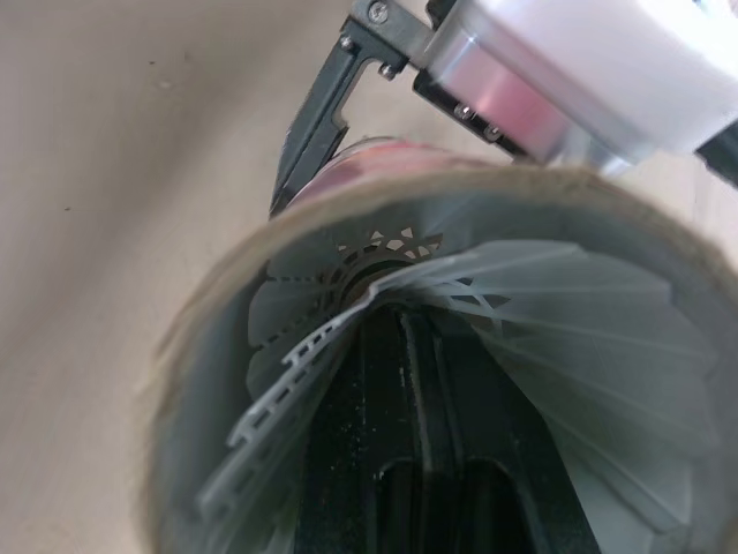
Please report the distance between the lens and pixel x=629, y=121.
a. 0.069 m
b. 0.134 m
a. 0.069 m
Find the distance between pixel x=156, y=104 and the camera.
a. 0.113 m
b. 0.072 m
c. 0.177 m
c. 0.177 m
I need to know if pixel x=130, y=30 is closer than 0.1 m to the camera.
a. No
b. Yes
a. No
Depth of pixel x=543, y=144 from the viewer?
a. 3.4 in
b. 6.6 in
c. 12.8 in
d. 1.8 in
a. 3.4 in
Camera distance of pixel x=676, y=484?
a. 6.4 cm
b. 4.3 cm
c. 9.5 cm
a. 6.4 cm
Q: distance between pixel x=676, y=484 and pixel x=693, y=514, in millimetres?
4 mm
